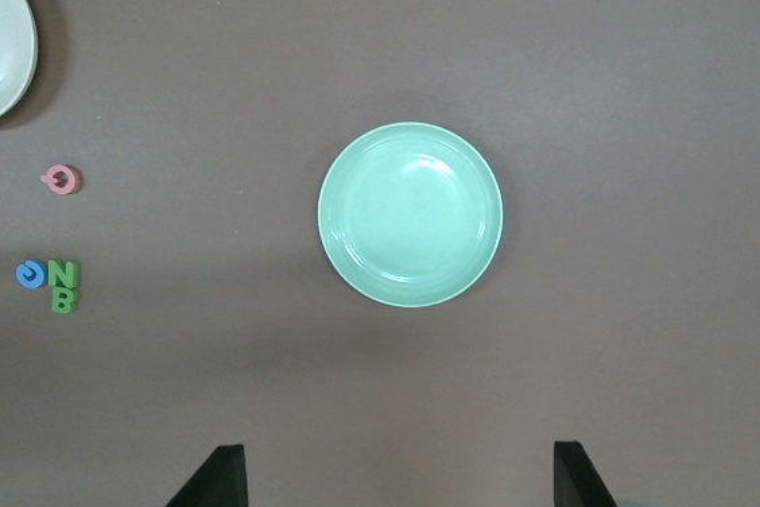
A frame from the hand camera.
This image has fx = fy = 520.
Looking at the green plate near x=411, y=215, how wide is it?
Around 0.200 meters, I'd say.
